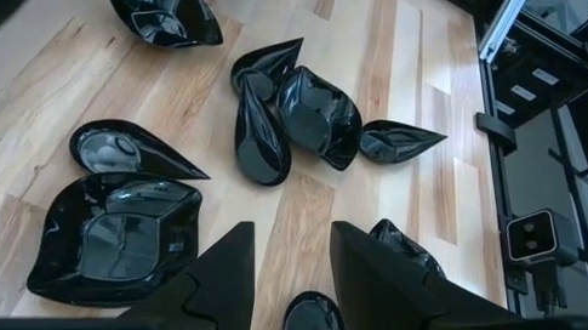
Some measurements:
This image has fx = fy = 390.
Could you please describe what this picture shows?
Several glossy black dishes, some teardrop-shaped and some wider with pointed corners, are spread over a light wooden surface, with dark gripper fingers at the bottom edge and some black equipment on the right.
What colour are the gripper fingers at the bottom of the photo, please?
Black
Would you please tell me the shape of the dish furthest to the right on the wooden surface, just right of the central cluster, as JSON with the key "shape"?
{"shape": "teardrop"}
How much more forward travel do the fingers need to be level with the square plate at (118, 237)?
10.6 centimeters
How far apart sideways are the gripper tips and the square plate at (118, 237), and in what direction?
9.3 centimeters to the left
